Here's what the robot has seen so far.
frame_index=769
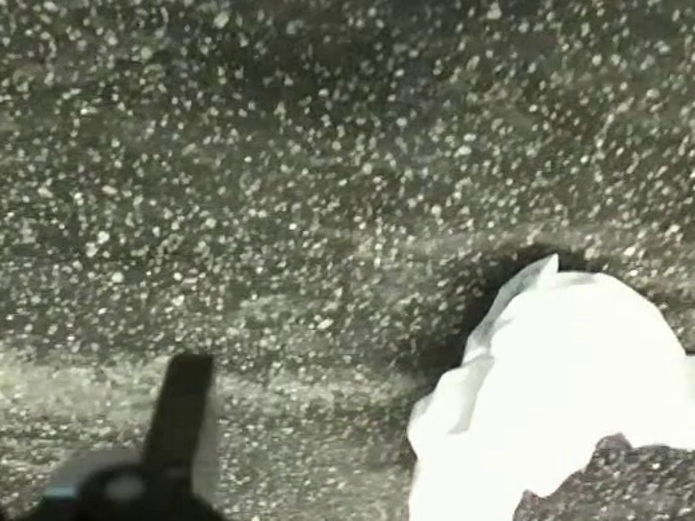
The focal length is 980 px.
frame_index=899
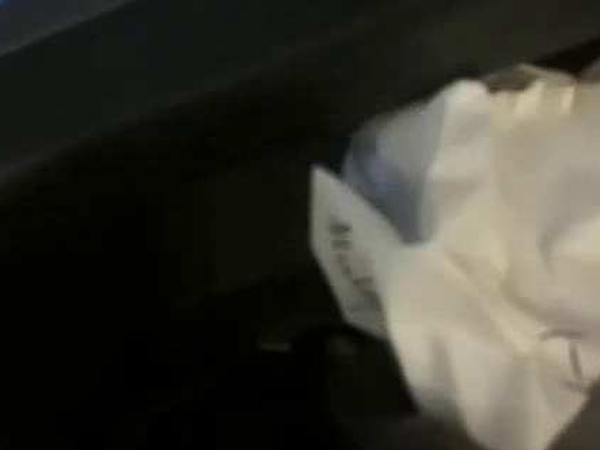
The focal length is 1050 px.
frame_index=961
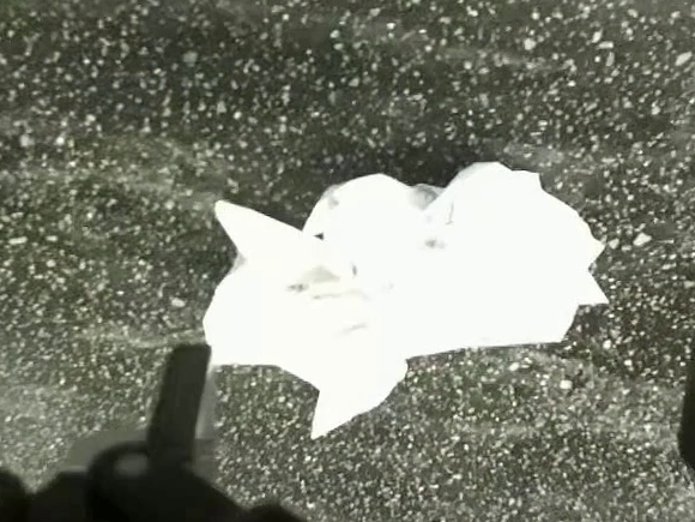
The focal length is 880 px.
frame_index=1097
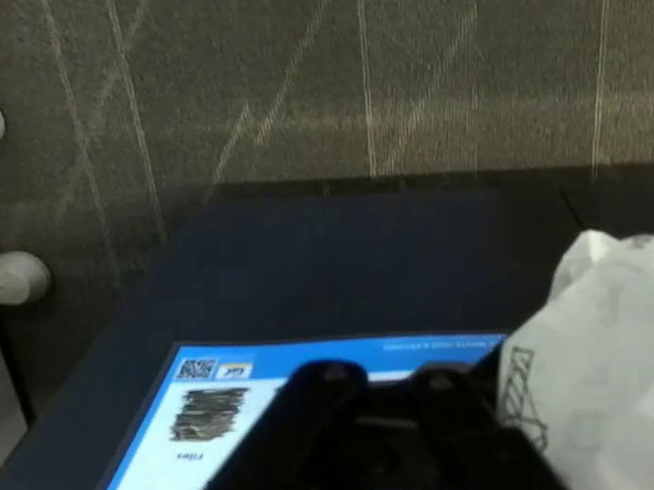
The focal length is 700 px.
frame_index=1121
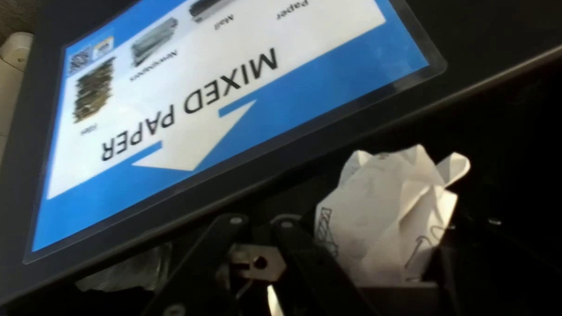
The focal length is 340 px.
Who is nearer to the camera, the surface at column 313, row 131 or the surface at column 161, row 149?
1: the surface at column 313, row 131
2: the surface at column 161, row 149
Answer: 1
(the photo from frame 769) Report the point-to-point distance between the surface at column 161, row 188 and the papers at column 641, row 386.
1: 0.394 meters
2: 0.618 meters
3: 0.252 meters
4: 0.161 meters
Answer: 4
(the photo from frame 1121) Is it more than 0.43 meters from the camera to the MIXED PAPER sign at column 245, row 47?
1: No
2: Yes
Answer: 1
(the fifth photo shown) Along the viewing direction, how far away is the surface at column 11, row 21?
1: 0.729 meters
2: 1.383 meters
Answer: 1
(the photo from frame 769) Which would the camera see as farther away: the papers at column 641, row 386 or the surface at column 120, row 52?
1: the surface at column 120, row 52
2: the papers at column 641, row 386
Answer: 2
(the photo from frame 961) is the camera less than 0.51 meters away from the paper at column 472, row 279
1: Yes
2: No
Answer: 1
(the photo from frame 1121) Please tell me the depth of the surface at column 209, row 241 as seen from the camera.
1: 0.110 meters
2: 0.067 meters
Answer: 1
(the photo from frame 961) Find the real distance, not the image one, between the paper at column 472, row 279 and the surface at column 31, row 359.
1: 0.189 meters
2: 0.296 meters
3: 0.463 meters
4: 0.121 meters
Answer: 1
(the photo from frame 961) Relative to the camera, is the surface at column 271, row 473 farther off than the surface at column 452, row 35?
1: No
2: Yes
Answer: 2
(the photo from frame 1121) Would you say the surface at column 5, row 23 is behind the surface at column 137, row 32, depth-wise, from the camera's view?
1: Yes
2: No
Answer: 1
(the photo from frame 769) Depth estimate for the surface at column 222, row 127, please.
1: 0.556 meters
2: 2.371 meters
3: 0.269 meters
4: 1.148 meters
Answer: 3
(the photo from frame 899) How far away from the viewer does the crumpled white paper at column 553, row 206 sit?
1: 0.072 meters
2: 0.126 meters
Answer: 2
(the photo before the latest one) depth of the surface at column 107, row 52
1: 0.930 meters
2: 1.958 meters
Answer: 1
